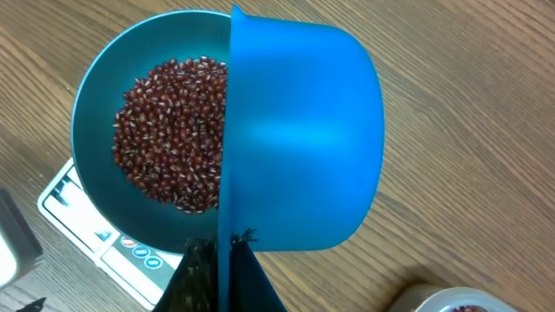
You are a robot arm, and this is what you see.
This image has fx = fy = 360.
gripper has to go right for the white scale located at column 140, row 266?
nope
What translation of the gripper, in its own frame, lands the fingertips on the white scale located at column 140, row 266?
Measured from the fingertips in gripper coordinates, the white scale located at column 140, row 266 lies 80 mm left, 175 mm down and 165 mm forward.
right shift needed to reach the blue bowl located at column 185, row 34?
nope
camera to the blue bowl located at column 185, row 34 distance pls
The blue bowl located at column 185, row 34 sits about 270 mm away.
